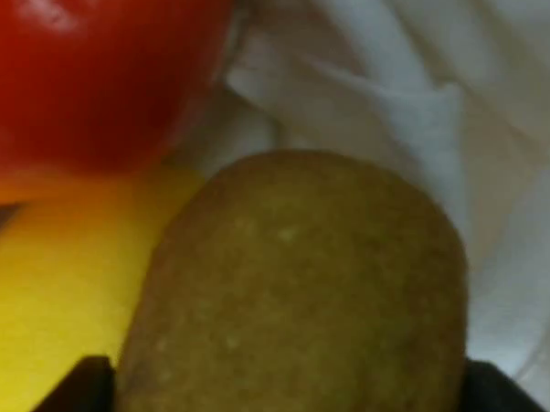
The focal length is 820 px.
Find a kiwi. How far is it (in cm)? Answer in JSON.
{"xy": [293, 358], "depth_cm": 9.3}
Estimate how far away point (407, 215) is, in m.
0.11
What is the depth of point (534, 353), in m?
0.18
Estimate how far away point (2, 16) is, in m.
0.10
